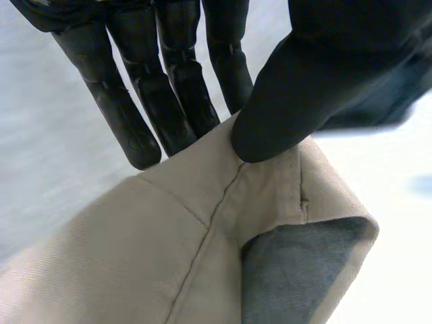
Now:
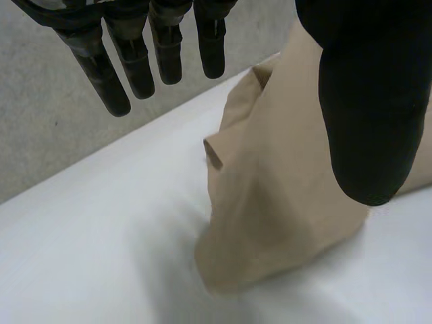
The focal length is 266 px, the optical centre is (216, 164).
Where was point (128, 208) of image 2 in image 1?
out of view
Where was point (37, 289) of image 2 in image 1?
out of view
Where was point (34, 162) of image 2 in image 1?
out of view
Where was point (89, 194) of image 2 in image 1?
out of view
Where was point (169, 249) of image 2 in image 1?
out of view
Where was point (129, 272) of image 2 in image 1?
out of view
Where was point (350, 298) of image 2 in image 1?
out of view
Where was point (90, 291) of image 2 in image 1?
out of view
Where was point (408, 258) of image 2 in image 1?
out of view
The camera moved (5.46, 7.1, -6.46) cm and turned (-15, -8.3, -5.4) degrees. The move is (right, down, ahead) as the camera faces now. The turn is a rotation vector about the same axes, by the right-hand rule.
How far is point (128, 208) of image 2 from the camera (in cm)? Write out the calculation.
Match in image 1: out of view, so can't triangulate
Depth ≈ 37.6 cm
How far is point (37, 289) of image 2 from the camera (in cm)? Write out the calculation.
Match in image 1: out of view, so can't triangulate
Depth ≈ 31.3 cm
